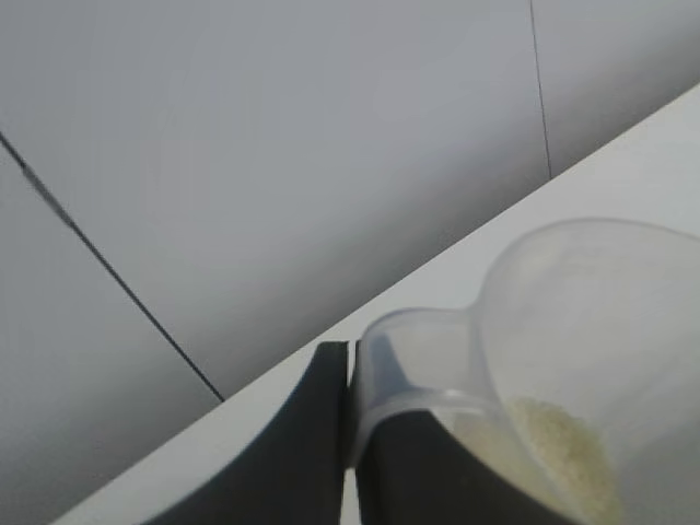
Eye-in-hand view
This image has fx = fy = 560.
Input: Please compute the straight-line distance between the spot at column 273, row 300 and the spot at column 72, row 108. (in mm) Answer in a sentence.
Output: distance from the spot at column 273, row 300 to the spot at column 72, row 108 is roughly 224 mm
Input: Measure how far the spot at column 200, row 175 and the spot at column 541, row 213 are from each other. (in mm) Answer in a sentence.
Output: distance from the spot at column 200, row 175 to the spot at column 541, row 213 is roughly 267 mm
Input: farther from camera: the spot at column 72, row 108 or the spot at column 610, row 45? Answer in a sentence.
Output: Ranking the spot at column 72, row 108 and the spot at column 610, row 45 by depth, the farther comes out as the spot at column 610, row 45.
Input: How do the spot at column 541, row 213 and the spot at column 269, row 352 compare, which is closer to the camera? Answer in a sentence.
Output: Of the spot at column 541, row 213 and the spot at column 269, row 352, the lower depth value goes to the spot at column 541, row 213.
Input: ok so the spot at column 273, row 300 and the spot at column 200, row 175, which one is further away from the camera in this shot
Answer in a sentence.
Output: Between the spot at column 273, row 300 and the spot at column 200, row 175, the one lying at greater depth is the spot at column 273, row 300.
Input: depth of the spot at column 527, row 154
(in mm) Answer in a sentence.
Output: The spot at column 527, row 154 lies at roughly 575 mm from the camera.
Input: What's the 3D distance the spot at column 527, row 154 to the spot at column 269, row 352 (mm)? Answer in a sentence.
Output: A straight line from the spot at column 527, row 154 to the spot at column 269, row 352 would be 322 mm long.
